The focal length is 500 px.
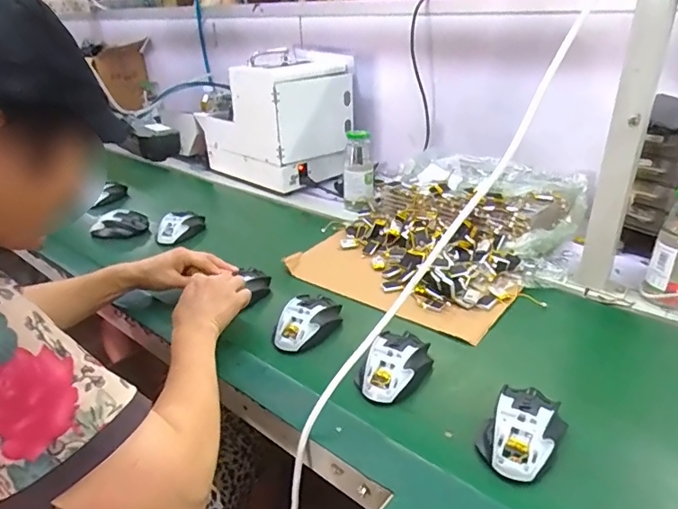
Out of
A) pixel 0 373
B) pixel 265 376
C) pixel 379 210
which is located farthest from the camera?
pixel 379 210

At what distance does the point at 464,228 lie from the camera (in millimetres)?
833

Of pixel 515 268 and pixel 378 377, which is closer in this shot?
pixel 378 377

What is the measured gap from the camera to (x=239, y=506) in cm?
68.9

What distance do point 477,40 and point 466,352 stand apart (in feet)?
1.975

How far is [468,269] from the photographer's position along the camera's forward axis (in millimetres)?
770

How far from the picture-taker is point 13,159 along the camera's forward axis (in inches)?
18.71

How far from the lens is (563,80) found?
1.025 metres

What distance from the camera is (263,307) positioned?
2.571 ft

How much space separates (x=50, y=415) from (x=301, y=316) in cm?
34.7

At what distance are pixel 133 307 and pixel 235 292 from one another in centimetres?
22.9

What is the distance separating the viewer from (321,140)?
1.129m

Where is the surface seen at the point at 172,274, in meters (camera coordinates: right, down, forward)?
(-0.247, 0.030, 0.742)

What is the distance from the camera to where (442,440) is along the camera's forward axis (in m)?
0.523

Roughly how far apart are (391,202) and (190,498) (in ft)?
2.132

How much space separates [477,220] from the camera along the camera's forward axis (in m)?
0.835

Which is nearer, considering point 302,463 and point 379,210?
point 302,463

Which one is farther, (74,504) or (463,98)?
(463,98)

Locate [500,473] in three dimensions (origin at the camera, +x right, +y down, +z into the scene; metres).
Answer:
(0.154, 0.209, 0.477)

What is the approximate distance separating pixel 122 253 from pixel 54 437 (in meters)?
0.688

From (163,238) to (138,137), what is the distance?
43.9 cm

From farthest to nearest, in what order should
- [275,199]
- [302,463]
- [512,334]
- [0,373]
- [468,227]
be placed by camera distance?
[275,199] → [468,227] → [512,334] → [302,463] → [0,373]

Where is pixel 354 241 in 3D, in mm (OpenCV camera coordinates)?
(28, -24, 905)
